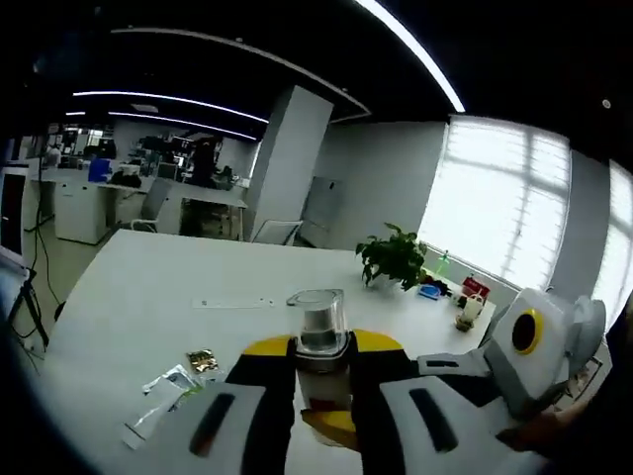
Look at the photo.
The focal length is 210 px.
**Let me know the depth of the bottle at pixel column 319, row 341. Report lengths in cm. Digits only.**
9.4

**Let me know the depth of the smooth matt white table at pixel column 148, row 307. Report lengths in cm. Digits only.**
41.3

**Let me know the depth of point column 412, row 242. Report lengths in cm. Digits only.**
106.6

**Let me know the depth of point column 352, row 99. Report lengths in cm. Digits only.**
269.4

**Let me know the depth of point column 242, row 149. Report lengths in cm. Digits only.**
540.4

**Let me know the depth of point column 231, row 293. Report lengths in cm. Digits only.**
65.6

